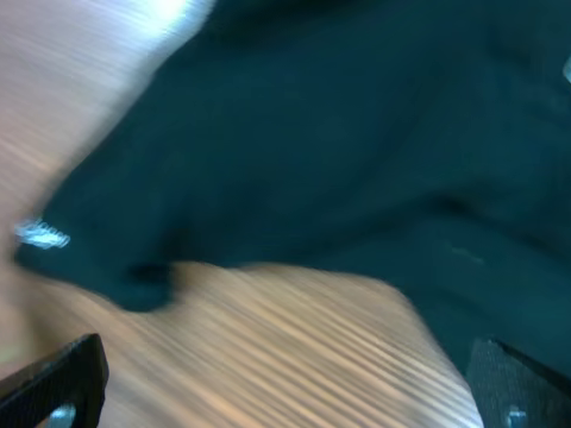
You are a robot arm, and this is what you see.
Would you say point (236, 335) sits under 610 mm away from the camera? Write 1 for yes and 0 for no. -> 1
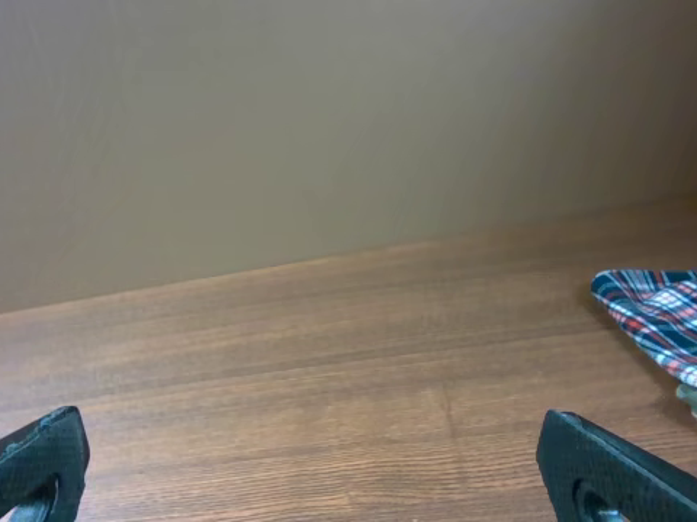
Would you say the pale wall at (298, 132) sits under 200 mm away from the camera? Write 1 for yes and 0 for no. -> 0
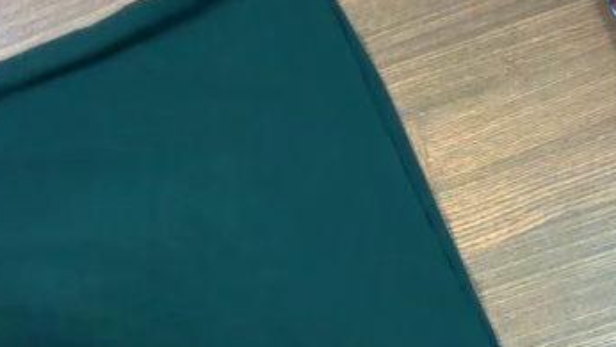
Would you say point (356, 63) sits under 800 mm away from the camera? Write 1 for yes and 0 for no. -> 1
